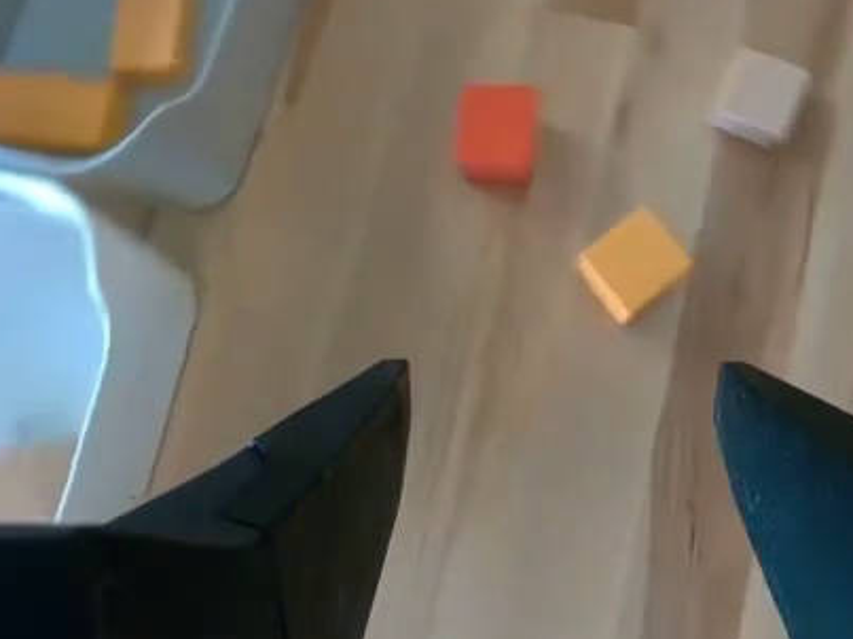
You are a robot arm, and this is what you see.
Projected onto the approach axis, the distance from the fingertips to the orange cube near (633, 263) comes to 14 cm.
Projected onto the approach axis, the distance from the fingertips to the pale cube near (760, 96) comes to 19 cm.
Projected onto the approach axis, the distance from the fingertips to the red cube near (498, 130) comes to 17 cm.
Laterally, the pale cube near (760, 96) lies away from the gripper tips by 9 cm to the right.
